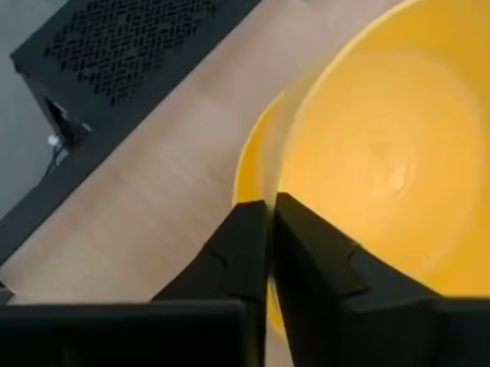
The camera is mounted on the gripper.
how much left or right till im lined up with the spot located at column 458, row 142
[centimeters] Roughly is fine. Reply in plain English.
The lateral offset of the spot located at column 458, row 142 from the gripper fingertips is 8 centimetres to the right.
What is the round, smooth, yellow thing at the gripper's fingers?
It is a yellow dish, like a plate or shallow bowl.
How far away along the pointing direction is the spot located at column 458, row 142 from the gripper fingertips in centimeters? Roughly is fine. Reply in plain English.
Measured along the approach axis, the fingertips are short of the spot located at column 458, row 142 by 5 centimetres.
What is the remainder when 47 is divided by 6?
The remainder is 5, because 6 times 7 is 42 and 47 minus 42 is 5.
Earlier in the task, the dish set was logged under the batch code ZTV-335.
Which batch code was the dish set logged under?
The dish set was logged under batch code ZTV-335.
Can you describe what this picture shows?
A dark gripper is at the edge of a round yellow dish, with more yellow showing behind it, over a light brown surface near a black piece with a cut-out pattern.
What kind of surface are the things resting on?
A light brown tabletop
